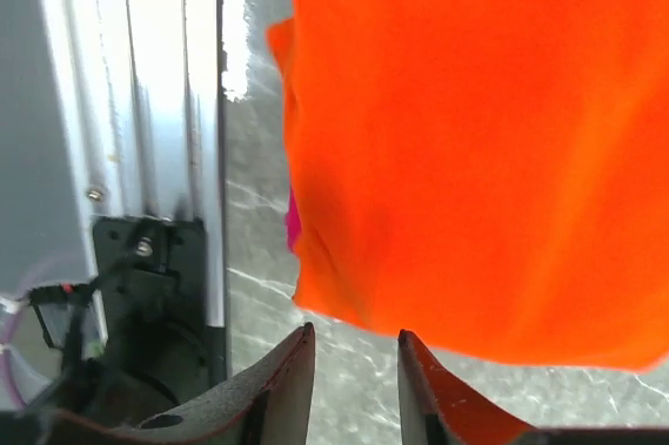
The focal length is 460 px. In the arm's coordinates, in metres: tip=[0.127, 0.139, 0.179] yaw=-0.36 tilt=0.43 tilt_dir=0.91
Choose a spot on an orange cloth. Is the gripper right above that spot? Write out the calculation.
Orange cloth: pixel (521, 173)
Going straight down, the gripper lands at: (341, 248)
Error right in the image: about 0.081 m
Error up in the image: about 0.036 m
Image right, in the arm's axes = (cos(yaw), sin(yaw)) = (cos(-0.36), sin(-0.36)) = (0.936, -0.352)
Image up, in the arm's axes = (-sin(yaw), cos(yaw)) = (0.352, 0.936)
Move = error right * image right + error up * image up = 0.081 * (0.936, -0.352) + 0.036 * (0.352, 0.936) = (0.088, 0.005) m
New position = tip + move = (0.127, 0.139) + (0.088, 0.005) = (0.215, 0.144) m
Distance to move = sqrt(0.088^2 + 0.005^2) = 0.088 m
Lined up (within 0.02 m)? 0.088 >= 0.02, so no
